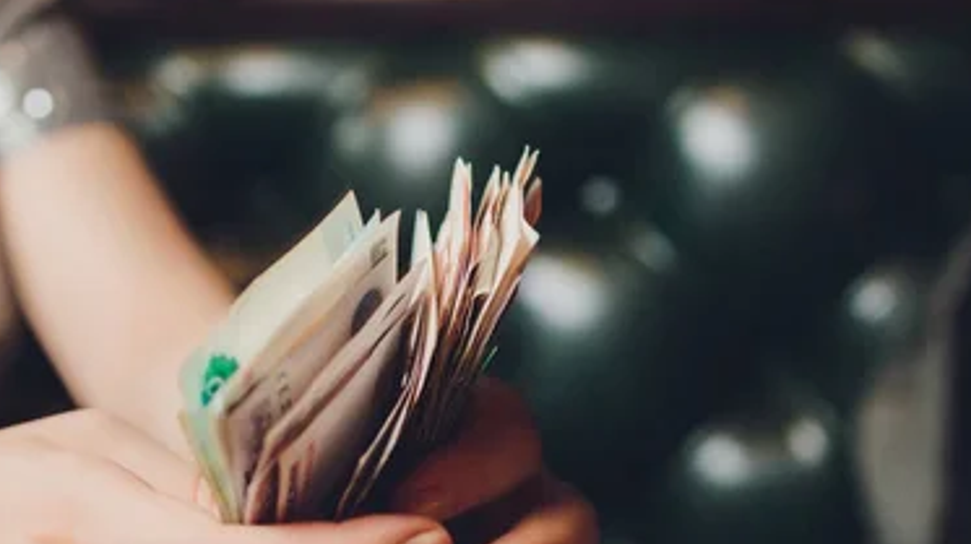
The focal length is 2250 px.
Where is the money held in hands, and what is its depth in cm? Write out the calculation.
Pixel: (355, 352)
Endpoints: (214, 490), (537, 162)
Size in pixels = √((537 − 214)² + (490 − 162)²) = 460 px
Physical size ≈ 11.5 cm
Distance = focal length × physical size / size in pixels = 2250 × 11.5 / 460 = 56.2 cm
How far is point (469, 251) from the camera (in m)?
0.580
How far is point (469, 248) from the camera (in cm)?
58.1
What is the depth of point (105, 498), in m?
0.589
